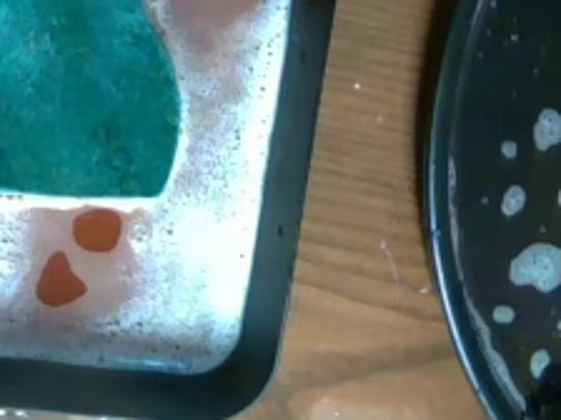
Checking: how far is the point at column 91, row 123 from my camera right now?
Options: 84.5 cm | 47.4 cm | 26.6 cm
26.6 cm

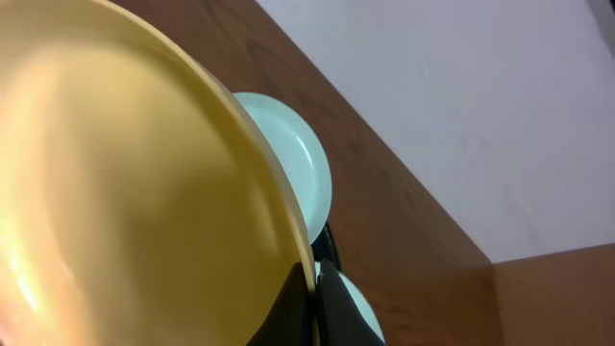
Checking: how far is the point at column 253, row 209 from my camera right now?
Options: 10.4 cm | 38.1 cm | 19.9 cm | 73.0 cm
10.4 cm

